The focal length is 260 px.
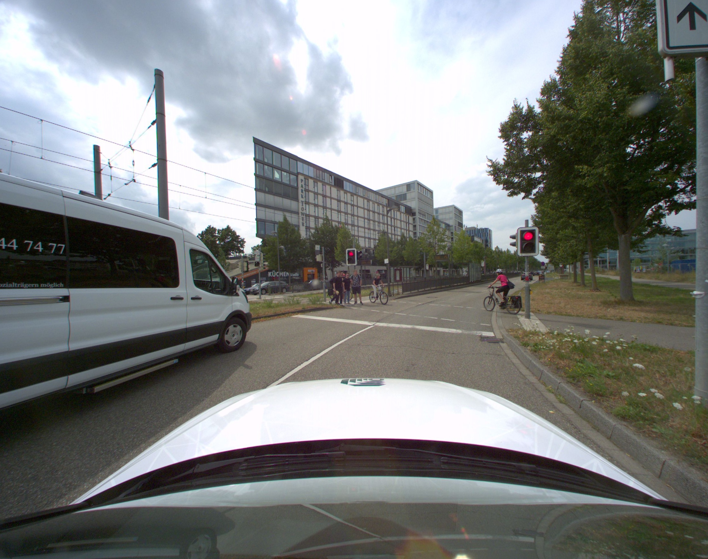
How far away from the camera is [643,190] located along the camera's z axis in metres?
10.6

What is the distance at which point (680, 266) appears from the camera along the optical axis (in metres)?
36.5

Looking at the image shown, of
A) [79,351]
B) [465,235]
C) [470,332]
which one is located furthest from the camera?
[465,235]

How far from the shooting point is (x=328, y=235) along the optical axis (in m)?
46.9

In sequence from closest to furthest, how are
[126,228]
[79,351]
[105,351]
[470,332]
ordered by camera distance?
[79,351], [105,351], [126,228], [470,332]

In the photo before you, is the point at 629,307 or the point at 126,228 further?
the point at 629,307

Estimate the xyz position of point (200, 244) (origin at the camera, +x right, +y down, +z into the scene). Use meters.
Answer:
(-2.77, -0.58, 4.63)

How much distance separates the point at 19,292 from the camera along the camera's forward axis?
2343 mm

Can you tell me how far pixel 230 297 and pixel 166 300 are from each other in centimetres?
152

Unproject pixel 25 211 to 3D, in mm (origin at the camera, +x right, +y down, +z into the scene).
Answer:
(-2996, -594, 2380)

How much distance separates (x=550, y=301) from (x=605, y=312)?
11.9 ft

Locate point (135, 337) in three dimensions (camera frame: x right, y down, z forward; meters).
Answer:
(-2.84, 0.75, 3.36)

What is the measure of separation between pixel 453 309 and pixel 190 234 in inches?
416

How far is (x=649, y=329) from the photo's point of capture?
692 centimetres

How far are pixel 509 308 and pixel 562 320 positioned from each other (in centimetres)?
177

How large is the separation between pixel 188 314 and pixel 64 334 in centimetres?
159

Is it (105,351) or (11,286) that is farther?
(105,351)

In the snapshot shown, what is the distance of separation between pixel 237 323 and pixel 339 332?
2.68 m

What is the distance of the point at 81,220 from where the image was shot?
9.19 feet

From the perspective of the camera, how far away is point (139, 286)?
3.44 metres

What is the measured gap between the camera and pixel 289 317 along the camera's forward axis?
980cm

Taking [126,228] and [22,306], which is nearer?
[22,306]

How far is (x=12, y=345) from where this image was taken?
2.30 m
